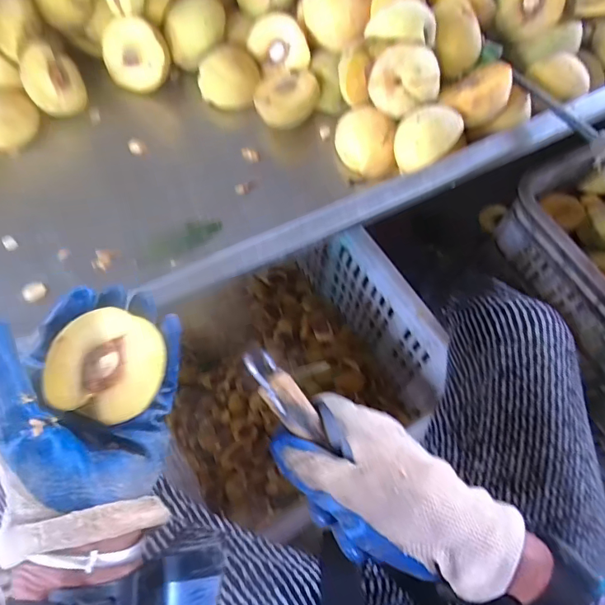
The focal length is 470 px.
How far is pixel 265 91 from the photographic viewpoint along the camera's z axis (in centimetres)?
46.7

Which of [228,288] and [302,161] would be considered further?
[228,288]

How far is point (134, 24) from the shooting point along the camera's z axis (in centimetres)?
46.4

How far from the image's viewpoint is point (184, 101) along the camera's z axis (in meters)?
0.52

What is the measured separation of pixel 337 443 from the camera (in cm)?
27.7

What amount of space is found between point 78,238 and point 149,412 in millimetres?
217

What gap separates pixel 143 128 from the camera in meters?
0.49

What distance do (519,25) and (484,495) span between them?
0.46 m

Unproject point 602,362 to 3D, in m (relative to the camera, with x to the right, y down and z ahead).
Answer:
(0.402, 0.080, 0.629)

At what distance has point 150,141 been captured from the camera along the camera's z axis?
48.2cm

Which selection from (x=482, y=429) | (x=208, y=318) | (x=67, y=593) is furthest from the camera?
(x=208, y=318)

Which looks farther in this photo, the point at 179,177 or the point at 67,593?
the point at 179,177

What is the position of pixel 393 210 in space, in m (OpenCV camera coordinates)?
(0.075, -0.076, 0.388)

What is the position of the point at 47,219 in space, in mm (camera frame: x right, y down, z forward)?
(-238, -77, 438)

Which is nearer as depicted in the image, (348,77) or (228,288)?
(348,77)

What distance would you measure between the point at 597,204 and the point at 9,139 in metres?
0.73

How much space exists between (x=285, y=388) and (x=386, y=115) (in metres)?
0.29

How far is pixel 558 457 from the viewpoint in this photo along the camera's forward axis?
14.71 inches

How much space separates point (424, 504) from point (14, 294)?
0.37 meters

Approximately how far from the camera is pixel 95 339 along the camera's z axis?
0.27 meters

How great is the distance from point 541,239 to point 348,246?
26.0 cm

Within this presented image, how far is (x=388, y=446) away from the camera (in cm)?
26.2

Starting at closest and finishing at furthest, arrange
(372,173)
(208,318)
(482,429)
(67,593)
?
(67,593) → (482,429) → (372,173) → (208,318)
